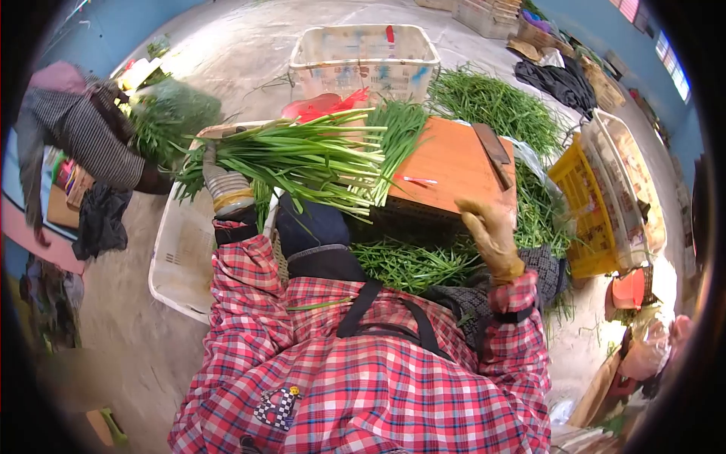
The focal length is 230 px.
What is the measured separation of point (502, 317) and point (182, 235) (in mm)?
973

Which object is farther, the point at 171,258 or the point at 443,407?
the point at 171,258

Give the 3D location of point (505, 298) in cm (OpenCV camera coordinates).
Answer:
(20.9, 12.0, 26.4)

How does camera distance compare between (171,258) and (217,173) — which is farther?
(171,258)

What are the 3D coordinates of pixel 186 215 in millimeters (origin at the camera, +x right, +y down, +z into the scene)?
(-633, 7, 693)

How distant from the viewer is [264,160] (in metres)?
0.308

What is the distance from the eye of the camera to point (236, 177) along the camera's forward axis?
0.997 feet

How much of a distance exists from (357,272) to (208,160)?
356 millimetres

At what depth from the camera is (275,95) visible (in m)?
1.231

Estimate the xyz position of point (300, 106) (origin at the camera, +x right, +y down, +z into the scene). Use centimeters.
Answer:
(-26.6, -50.0, 97.9)

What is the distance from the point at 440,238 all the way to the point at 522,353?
0.550 meters

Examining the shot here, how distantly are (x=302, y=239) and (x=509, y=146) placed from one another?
2.490ft

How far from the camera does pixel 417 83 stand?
0.930 meters

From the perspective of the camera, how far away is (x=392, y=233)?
827 mm

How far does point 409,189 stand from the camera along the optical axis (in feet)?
2.123

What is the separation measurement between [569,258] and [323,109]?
138.9 centimetres

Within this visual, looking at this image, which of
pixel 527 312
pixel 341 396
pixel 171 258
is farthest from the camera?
pixel 171 258

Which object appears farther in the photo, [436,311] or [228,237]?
[436,311]

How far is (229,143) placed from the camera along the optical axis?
312mm

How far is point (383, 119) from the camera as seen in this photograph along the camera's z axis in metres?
0.713

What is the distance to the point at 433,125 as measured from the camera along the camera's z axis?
2.377 feet

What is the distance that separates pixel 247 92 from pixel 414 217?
1331 millimetres

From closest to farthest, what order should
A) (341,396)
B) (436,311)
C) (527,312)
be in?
(341,396) → (527,312) → (436,311)
